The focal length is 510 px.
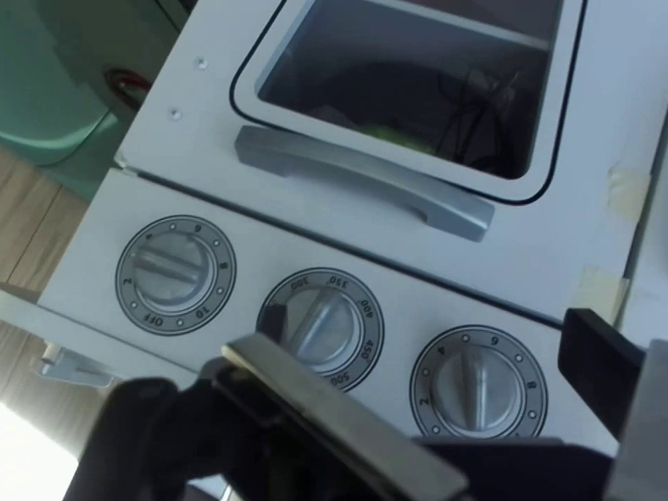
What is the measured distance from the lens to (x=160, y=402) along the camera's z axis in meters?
0.098

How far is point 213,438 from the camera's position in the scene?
108 mm

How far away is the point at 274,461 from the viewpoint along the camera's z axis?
3.79 inches

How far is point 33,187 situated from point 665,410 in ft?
4.594

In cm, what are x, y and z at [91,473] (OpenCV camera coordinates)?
(-3.8, 3.5, 7.9)

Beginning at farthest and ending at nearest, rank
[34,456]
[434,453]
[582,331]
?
[34,456]
[582,331]
[434,453]

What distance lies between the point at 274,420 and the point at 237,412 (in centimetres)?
1.4

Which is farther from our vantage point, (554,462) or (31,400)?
(31,400)

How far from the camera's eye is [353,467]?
0.256ft

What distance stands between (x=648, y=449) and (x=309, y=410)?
0.182 feet

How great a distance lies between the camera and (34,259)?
1.183 metres

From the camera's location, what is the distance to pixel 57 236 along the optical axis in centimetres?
119.9

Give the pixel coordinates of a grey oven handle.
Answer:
(365, 173)

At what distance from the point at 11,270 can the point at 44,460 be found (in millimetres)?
462

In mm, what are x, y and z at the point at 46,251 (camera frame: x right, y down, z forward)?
(-669, 2, 1187)

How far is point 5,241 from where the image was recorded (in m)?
1.199

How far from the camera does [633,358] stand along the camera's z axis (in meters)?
0.129

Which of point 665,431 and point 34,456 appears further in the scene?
point 34,456
